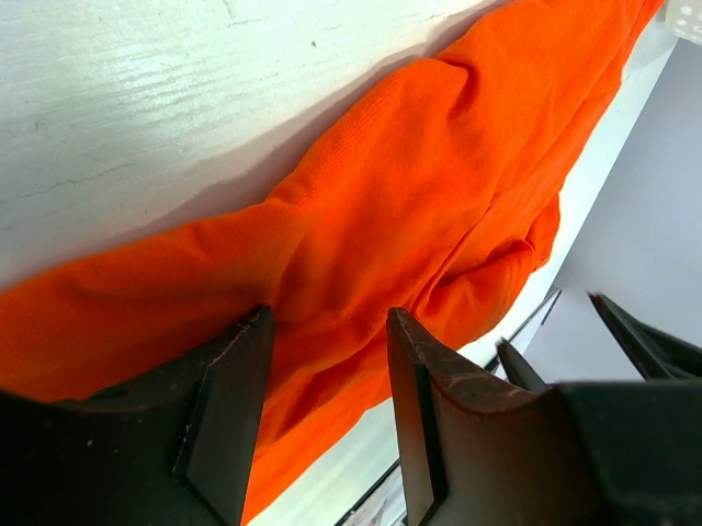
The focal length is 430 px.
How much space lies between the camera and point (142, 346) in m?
0.11

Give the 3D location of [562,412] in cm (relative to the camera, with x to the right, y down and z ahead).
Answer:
(1.9, 1.2, 3.6)

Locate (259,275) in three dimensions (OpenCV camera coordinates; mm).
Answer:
(-24, 2, 126)

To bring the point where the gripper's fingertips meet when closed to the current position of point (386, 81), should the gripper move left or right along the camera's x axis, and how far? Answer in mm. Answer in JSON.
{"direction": "right", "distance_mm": 19}

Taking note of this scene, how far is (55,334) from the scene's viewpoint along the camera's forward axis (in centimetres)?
9.3

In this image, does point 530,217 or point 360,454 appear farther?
point 360,454

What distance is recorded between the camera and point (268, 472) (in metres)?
0.21

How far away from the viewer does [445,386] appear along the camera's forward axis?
0.08 metres

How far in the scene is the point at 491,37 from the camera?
144 mm

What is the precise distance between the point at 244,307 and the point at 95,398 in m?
0.06

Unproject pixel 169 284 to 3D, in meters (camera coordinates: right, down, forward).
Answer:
(-0.043, 0.004, 0.106)

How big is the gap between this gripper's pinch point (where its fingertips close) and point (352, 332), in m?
0.02

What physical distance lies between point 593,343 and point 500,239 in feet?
1.93

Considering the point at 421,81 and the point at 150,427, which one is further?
the point at 421,81

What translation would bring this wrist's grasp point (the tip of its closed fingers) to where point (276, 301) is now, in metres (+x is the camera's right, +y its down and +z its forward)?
(-0.017, -0.005, -0.005)

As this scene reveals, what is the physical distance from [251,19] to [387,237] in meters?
0.08

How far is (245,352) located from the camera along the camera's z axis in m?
0.11

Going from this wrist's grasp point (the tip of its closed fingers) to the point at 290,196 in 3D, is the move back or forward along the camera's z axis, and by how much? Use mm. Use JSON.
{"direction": "back", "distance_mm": 29}

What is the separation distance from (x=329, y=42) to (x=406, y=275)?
92mm

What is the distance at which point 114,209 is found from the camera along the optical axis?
3.66 inches

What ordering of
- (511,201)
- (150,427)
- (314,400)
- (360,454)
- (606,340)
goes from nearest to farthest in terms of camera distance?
(150,427) < (314,400) < (511,201) < (360,454) < (606,340)

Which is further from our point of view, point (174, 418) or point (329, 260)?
point (329, 260)

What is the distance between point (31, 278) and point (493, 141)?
144 millimetres

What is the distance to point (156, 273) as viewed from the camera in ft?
0.34

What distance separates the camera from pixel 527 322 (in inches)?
25.35

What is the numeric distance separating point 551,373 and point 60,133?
88.7cm

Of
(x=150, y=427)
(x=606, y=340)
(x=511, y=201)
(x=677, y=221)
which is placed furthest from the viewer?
(x=606, y=340)
